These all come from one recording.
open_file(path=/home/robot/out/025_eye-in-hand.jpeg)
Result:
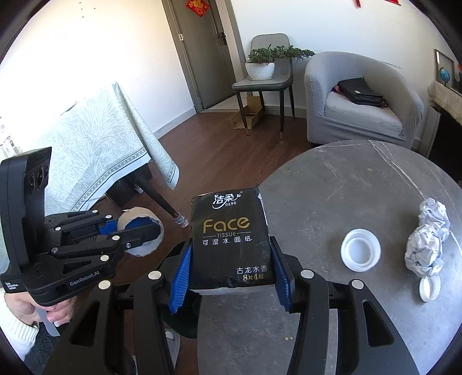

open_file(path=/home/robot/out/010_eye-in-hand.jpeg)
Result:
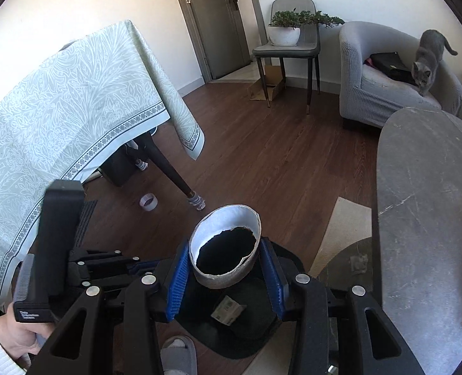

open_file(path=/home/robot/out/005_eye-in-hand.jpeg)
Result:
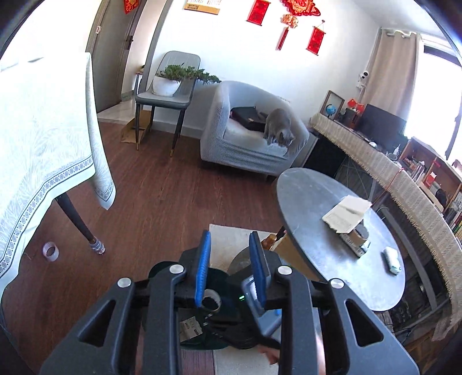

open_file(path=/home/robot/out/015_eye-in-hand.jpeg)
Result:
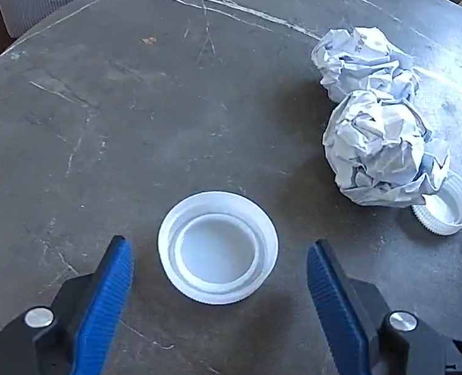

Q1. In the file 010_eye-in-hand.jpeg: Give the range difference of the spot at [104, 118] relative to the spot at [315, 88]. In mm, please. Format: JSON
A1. {"value_mm": -1036}

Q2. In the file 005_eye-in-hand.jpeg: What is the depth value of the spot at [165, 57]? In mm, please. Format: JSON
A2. {"value_mm": 1145}

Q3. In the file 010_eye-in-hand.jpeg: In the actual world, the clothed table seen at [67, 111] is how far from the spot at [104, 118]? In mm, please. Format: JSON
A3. {"value_mm": 93}

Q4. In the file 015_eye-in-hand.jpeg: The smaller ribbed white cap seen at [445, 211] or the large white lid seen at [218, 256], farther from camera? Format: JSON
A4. {"value": "smaller ribbed white cap"}

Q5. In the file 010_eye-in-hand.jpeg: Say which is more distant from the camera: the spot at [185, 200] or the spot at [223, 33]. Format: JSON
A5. {"value": "spot at [223, 33]"}

